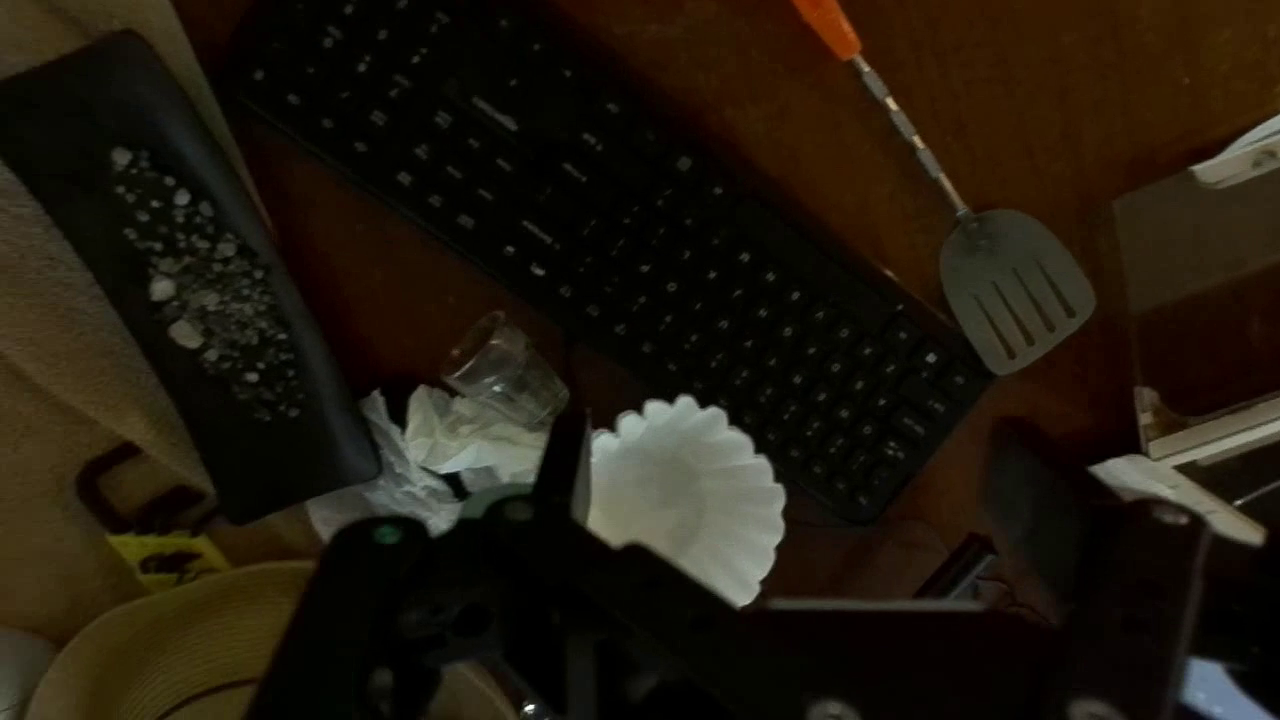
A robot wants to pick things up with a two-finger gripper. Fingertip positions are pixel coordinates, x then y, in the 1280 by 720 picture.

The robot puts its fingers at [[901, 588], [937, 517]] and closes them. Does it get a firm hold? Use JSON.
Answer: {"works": false, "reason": "misses"}

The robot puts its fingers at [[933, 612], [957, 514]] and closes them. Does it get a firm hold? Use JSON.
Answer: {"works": false, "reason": "slips"}

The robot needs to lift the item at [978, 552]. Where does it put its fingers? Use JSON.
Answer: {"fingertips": [[919, 550], [1018, 569]]}

